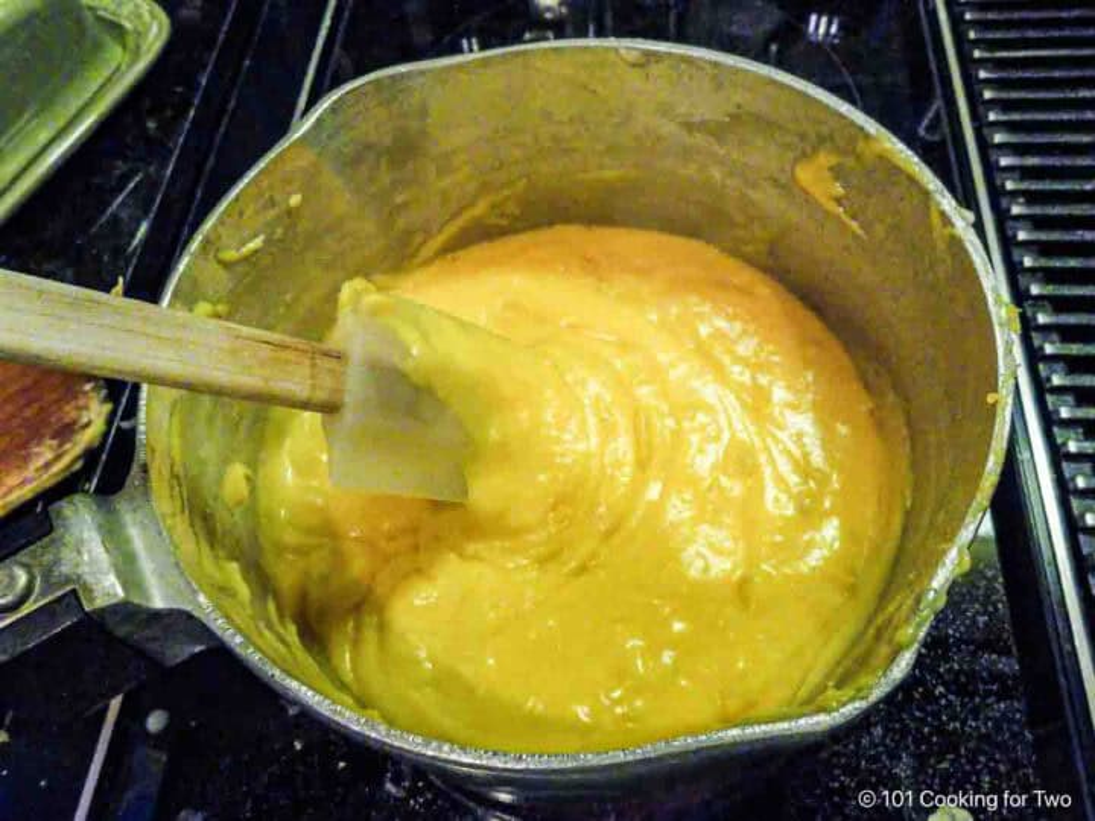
Determine whether the pot rim at pixel (676, 744) or the melted cheese at pixel (598, 500) is closer to the camera.
pot rim

Estimate the melted cheese at pixel (598, 500)'s real width, not how big it looks in the image. (Unit: cm) Digits only.
17.6

What would you say the width of the pot rim at pixel (676, 744) is (cm)? Digits only.
17.3

What's the distance from my viewpoint to the white spatula head at pixel (390, 418) (cm)? Digits only.
34.4

